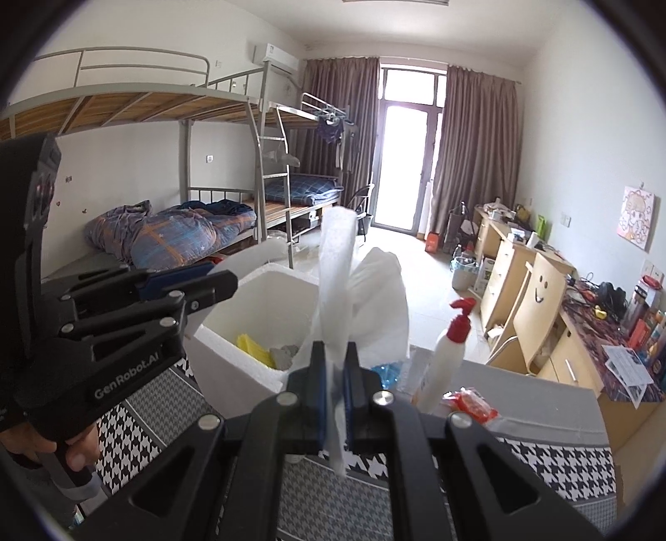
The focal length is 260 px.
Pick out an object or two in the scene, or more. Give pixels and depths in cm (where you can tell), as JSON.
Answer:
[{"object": "red packet", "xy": [470, 402], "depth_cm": 32.7}, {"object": "white plastic bag", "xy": [375, 300], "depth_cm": 14.4}, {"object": "houndstooth-covered table", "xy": [541, 462]}, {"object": "box", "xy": [233, 350], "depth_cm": 21.2}]

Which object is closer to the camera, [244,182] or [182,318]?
[182,318]

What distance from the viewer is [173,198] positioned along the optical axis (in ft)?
6.805

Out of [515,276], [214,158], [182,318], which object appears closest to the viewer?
[182,318]

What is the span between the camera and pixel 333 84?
9.872ft

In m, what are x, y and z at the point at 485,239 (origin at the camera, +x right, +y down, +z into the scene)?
(1.502, -0.438, 2.173)

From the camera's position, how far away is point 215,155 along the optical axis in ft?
7.822

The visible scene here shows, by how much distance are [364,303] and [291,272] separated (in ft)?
0.745

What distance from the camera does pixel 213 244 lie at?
1.487 meters

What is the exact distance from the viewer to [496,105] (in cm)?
230.1

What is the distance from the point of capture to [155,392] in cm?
30.7

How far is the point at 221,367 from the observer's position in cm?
21.3

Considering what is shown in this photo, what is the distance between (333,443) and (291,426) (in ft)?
0.137

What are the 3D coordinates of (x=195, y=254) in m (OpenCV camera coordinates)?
(-0.753, -0.160, 1.238)

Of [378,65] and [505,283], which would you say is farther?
[378,65]

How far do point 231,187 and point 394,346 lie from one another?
10.554ft

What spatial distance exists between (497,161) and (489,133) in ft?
1.335

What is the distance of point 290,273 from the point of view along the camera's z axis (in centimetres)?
35.2
